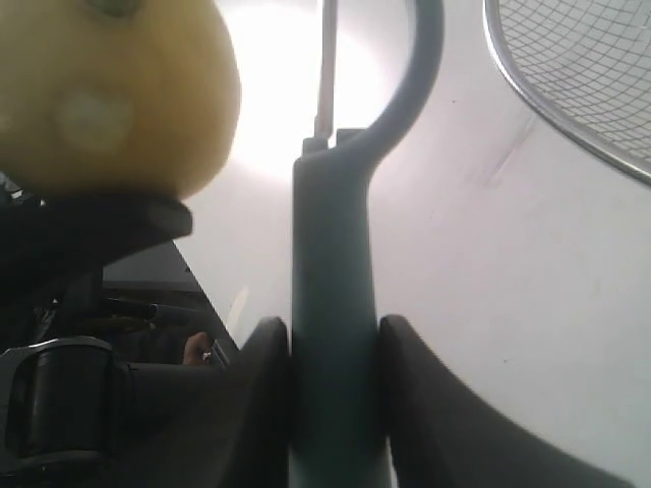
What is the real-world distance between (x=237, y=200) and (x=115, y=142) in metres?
0.47

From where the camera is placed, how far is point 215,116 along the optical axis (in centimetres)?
10.1

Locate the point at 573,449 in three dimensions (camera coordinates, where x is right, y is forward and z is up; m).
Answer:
(0.108, 0.220, -0.098)

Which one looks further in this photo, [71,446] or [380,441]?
[71,446]

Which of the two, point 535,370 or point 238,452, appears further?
point 535,370

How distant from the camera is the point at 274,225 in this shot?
0.48m

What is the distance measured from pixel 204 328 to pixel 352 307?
101.1 cm

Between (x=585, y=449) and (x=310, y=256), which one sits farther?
(x=585, y=449)

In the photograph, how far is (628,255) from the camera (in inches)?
8.70

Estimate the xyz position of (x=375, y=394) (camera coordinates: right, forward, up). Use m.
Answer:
(0.010, 0.102, -0.035)

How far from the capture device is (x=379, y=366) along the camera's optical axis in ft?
0.35

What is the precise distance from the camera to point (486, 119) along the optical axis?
30.2 centimetres

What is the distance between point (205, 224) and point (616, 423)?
491 mm

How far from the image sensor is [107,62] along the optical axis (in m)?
0.09

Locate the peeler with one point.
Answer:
[335,306]

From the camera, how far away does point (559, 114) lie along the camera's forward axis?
187mm

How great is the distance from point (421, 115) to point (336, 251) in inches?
10.27

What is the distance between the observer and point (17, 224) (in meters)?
0.10

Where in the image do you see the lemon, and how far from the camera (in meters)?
(113,97), 0.087 meters
